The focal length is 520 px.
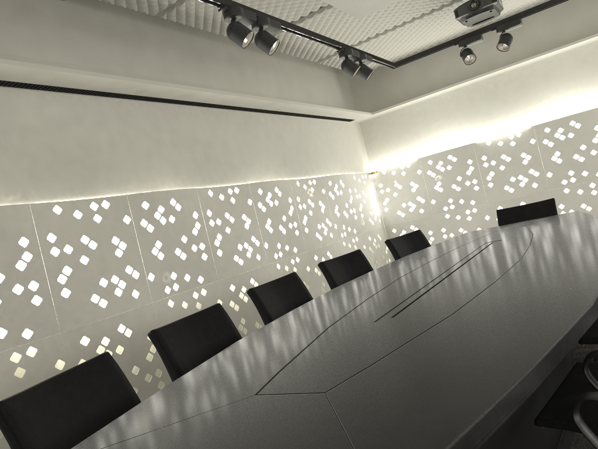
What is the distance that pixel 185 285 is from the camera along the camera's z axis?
3.31 metres

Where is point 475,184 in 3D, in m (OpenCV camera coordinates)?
(1.86, -0.42, 5.47)

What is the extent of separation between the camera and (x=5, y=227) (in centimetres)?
241

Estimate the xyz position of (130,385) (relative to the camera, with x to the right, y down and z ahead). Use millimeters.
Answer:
(-513, 490, 1576)

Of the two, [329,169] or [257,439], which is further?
[329,169]

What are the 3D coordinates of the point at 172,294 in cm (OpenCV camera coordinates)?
(-78, 44, 321)

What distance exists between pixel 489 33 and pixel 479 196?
5.51 ft

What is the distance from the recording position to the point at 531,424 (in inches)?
62.2

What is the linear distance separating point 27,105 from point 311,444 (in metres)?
2.57

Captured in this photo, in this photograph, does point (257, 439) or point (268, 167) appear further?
point (268, 167)

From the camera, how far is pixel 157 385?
3.03 m

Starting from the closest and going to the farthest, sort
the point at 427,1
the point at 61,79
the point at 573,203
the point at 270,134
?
1. the point at 61,79
2. the point at 427,1
3. the point at 270,134
4. the point at 573,203

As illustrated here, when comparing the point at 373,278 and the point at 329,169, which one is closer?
the point at 373,278

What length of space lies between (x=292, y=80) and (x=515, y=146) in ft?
7.67

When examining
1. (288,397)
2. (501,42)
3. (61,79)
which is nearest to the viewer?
(288,397)

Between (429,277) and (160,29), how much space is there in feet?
8.78

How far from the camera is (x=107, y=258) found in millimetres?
2849

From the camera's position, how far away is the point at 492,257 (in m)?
2.29

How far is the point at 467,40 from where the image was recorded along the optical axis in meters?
3.88

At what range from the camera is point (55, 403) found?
1.36 meters

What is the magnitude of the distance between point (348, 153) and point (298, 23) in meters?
2.08

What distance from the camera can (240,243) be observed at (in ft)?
12.5

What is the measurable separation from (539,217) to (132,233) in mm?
2846
